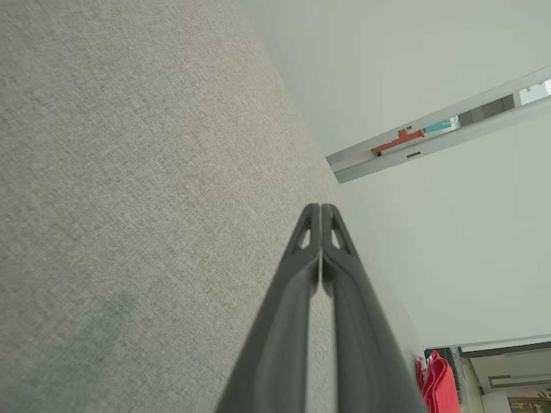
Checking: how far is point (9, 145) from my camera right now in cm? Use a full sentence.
The range from the camera to point (9, 145) is 13.5 centimeters.
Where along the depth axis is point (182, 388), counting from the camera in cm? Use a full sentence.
The distance from the camera to point (182, 388) is 16.9 centimeters.
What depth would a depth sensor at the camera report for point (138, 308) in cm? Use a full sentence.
Point (138, 308) sits 16.1 centimeters from the camera.
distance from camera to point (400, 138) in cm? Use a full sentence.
The estimated depth of point (400, 138) from the camera is 68.7 centimeters.
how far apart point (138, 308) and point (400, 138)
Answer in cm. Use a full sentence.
Measured in 3D, the distance from point (138, 308) to point (400, 138) is 70.3 centimeters.
